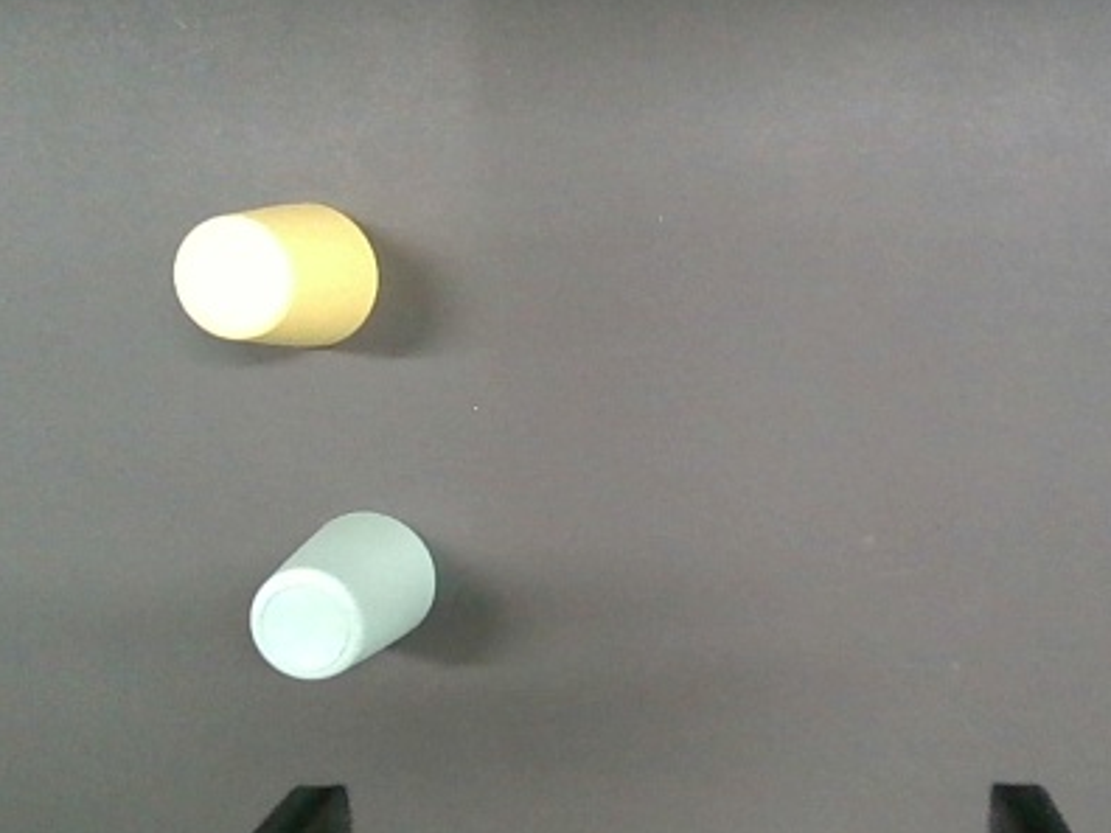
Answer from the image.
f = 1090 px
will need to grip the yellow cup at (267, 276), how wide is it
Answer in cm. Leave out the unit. 6.8
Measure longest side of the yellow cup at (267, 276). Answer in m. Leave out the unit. 0.103
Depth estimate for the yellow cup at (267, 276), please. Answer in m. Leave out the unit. 0.497
